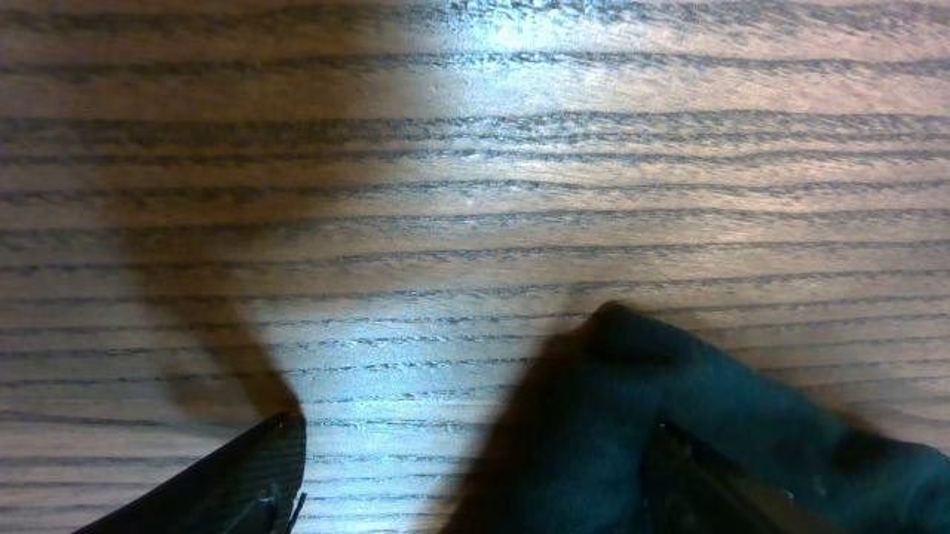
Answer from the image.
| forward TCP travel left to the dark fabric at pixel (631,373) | 1.1 centimeters |
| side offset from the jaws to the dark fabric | Right 3.3 centimeters |
